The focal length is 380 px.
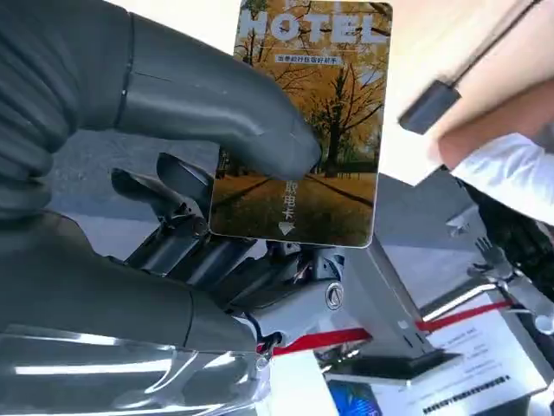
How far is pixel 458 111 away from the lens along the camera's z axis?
49.2 centimetres

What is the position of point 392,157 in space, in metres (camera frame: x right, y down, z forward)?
(0.168, -0.074, 0.532)

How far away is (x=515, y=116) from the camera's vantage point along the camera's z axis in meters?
0.493

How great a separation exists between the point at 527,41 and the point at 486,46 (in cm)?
6.7

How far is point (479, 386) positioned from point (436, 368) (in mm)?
5404

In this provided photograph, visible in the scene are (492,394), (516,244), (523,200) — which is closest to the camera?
(523,200)

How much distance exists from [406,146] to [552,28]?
0.219 m

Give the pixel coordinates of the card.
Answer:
(348, 130)

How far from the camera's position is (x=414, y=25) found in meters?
0.351

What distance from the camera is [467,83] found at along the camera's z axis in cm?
44.9

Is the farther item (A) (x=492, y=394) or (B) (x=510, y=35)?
(A) (x=492, y=394)

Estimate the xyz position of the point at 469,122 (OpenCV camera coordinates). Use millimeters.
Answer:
(280, -124, 520)

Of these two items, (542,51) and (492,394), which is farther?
(492,394)

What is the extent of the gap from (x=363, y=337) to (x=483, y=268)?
80.3 cm

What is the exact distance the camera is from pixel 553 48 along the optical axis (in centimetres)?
45.0

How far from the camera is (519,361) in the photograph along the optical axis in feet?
17.333

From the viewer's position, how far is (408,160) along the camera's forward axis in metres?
0.556

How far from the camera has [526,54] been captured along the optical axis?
0.441 meters
